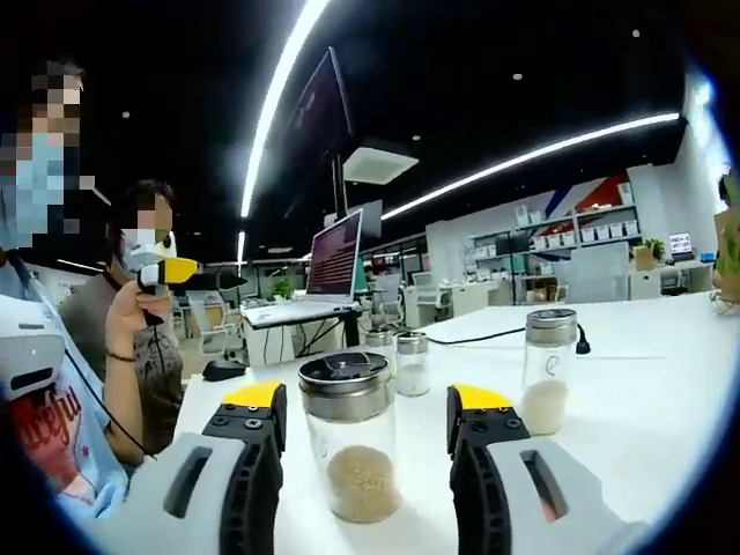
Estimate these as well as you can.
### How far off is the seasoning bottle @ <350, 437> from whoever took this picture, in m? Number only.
0.11

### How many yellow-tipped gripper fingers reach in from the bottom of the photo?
Two

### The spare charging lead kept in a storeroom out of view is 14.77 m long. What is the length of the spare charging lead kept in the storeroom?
The spare charging lead is 14.77 m long.

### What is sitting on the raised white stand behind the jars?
An open laptop

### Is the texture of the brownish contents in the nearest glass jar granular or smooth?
Granular

